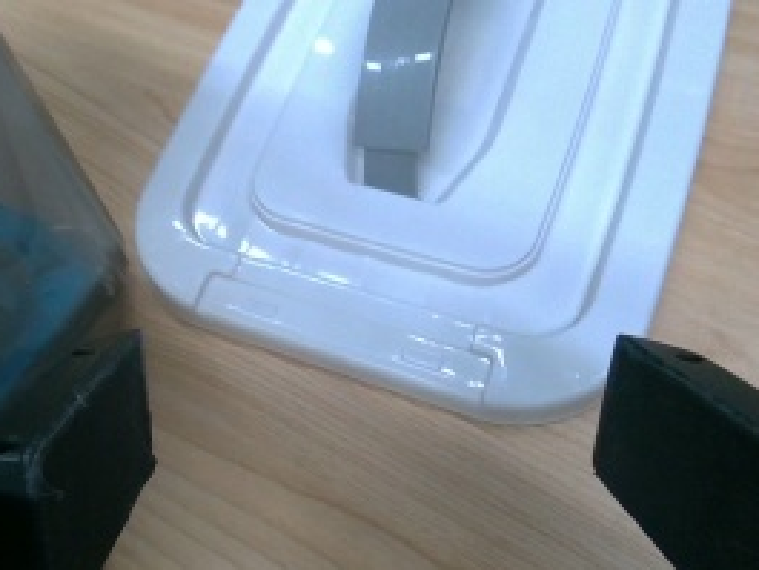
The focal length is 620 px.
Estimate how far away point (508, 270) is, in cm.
19.0
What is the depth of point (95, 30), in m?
0.267
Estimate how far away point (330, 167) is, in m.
0.213
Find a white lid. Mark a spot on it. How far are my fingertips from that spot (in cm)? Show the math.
Where the fingertips would meet: pixel (360, 379), depth ≈ 11.2 cm
White lid: pixel (462, 293), depth ≈ 19.0 cm
Ahead = object depth − fingertip depth = 19.0 − 11.2 = 7.8 cm
Right of the fingertips ≈ 3.7 cm
Down from the fingertips ≈ -2.2 cm
Distance = √(ahead² + right² + down²) = √(7.8² + 3.7² + (-2.2)²) = 8.9 cm
